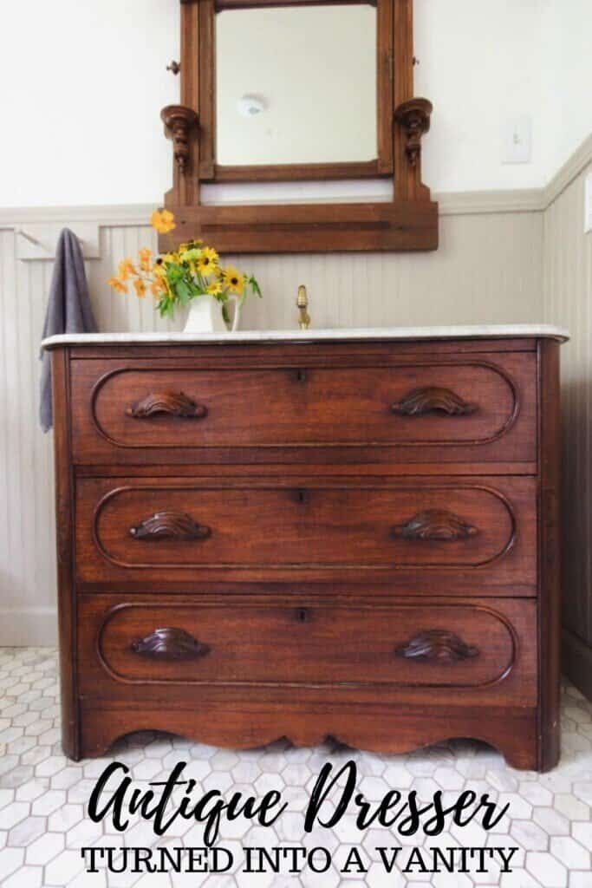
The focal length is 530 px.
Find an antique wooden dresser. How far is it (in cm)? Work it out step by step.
Pixel: (311, 537)
Endpoints: (60, 529), (556, 547)
Size in pixels = √((556 - 60)² + (547 - 529)²) = 496 px
Physical size ≈ 98.0 cm
Depth = focal length × physical size / size in pixels = 530 × 98.0 / 496 = 104.7 cm
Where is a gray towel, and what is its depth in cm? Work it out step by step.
Pixel: (64, 310)
Endpoints: (44, 431), (73, 231)
Size in pixels = √((73 - 44)² + (431 - 231)²) = 202 px
Physical size ≈ 55.8 cm
Depth = focal length × physical size / size in pixels = 530 × 55.8 / 202 = 146.4 cm
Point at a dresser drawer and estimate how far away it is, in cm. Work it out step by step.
Pixel: (305, 412)
Endpoints: (74, 412), (532, 408)
Size in pixels = √((532 - 74)² + (412 - 408)²) = 458 px
Physical size ≈ 89.5 cm
Depth = focal length × physical size / size in pixels = 530 × 89.5 / 458 = 103.6 cm
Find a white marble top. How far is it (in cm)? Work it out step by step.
Pixel: (322, 335)
Endpoints: (42, 342), (567, 331)
Size in pixels = √((567 - 42)² + (342 - 331)²) = 525 px
Physical size ≈ 100.3 cm
Depth = focal length × physical size / size in pixels = 530 × 100.3 / 525 = 101.3 cm
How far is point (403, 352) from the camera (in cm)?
101.9
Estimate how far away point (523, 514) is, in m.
1.014
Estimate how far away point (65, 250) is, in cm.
147.0
